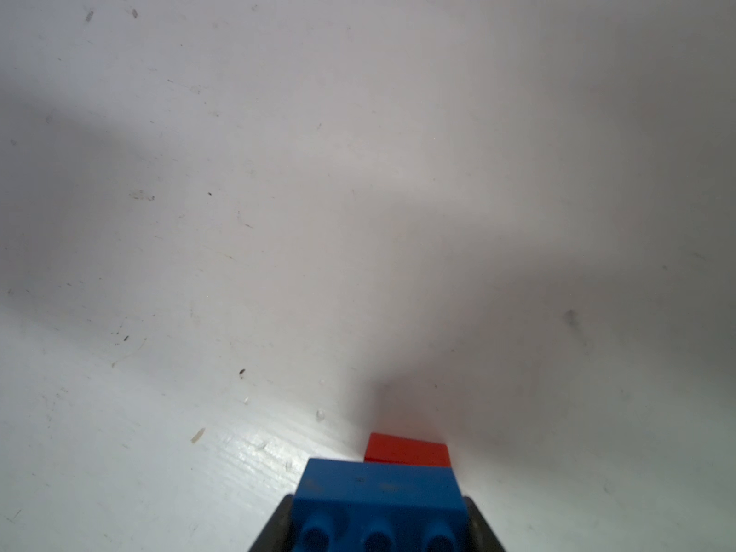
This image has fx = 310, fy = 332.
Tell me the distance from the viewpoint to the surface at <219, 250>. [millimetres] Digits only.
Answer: 130
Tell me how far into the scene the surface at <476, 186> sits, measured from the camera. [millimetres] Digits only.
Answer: 114
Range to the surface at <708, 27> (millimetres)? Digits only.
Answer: 99
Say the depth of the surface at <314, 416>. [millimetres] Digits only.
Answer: 132
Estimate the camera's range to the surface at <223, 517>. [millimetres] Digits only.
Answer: 143
